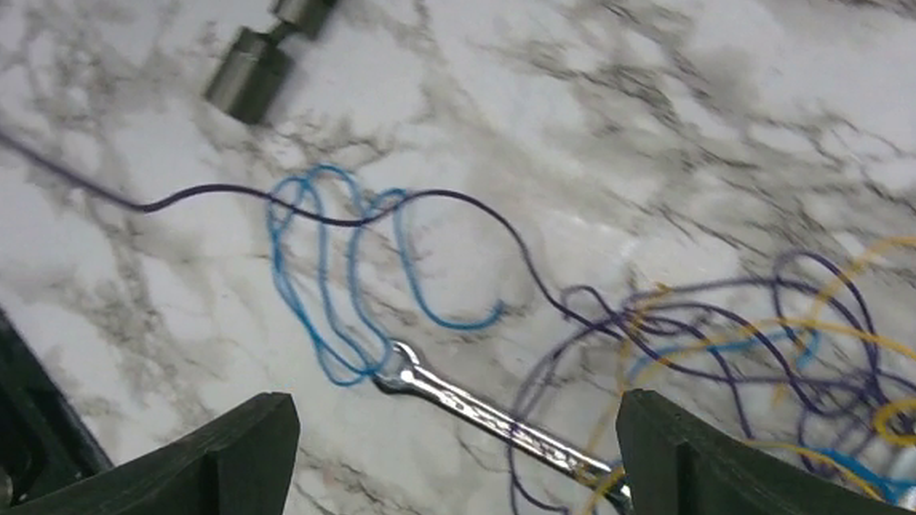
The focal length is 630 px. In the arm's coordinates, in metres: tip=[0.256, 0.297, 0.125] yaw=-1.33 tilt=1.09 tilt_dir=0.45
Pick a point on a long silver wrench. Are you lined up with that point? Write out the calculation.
Long silver wrench: pixel (403, 376)
Where the gripper would land if lowered straight down: (567, 416)
Error right in the image ≈ -0.073 m
Error up in the image ≈ 0.019 m
Image right, in the arm's axes = (cos(yaw), sin(yaw)) = (cos(-1.33), sin(-1.33)) = (0.238, -0.971)
Image up, in the arm's axes = (-sin(yaw), cos(yaw)) = (0.971, 0.238)
Move = error right * image right + error up * image up = -0.073 * (0.238, -0.971) + 0.019 * (0.971, 0.238) = (0.001, 0.075) m
Goal = tip + move = (0.256, 0.297) + (0.001, 0.075) = (0.257, 0.372) m
Length of the move = sqrt(0.001^2 + 0.075^2) = 0.075 m
Lined up (within 0.02 m)? 0.075 >= 0.02, so no
